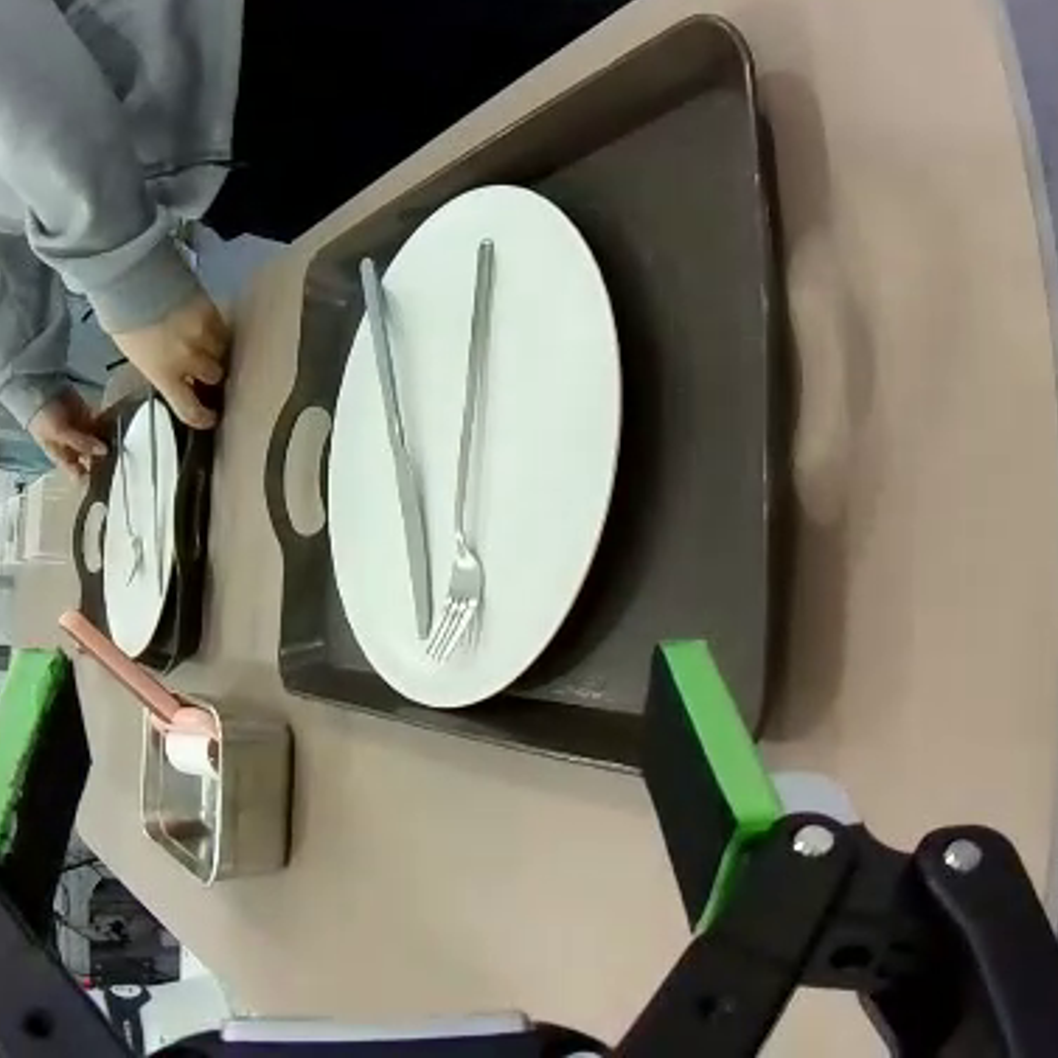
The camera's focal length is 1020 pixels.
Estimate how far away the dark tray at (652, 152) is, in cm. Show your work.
Real span ~ 29.7 cm
Opposite edges: (508, 742), (549, 104)
Span in the image = sqrt((549 - 508)**2 + (742 - 104)**2) = 639 px
Depth = focal length * real span / span in the image = 1020 * 29.7 / 639 = 47.4 cm
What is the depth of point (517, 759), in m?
0.46
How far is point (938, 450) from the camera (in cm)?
29.4
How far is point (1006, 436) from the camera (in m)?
0.27
